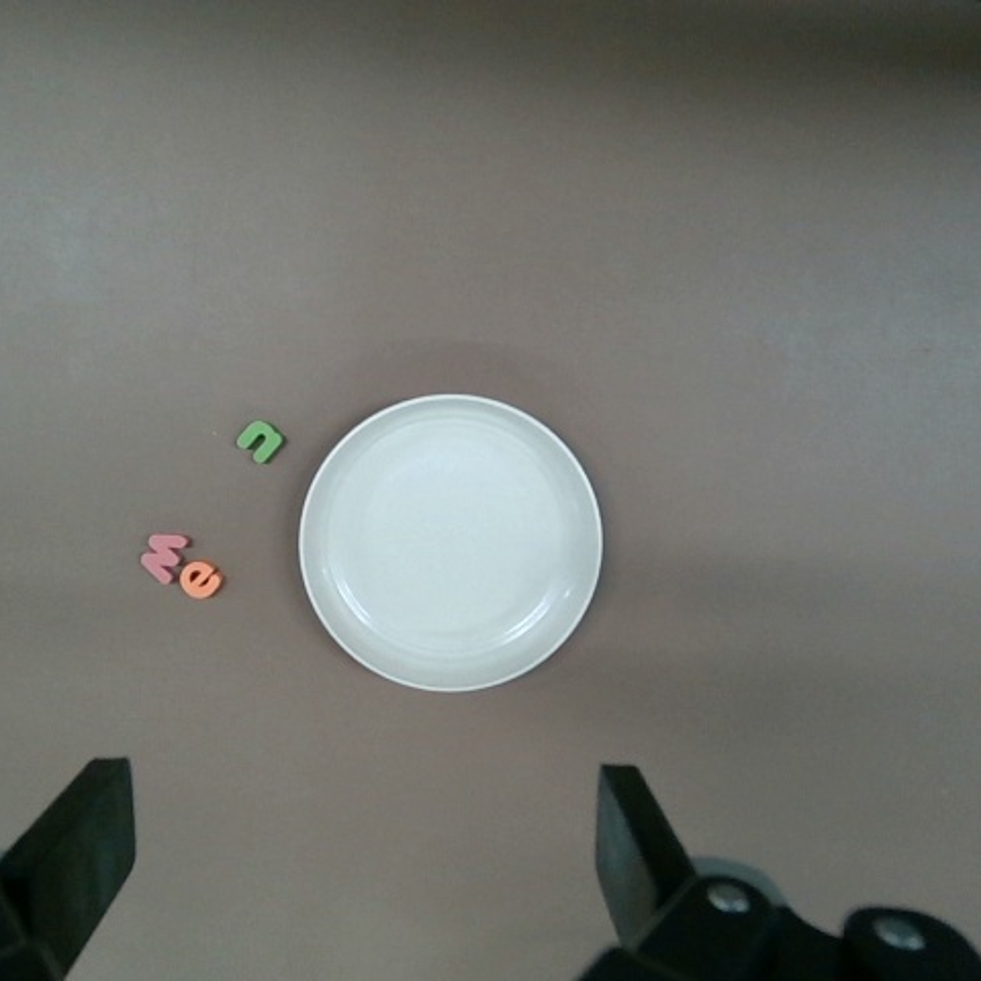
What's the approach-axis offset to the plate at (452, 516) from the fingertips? Approx. 37.2 centimeters
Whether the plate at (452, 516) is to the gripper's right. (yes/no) Yes
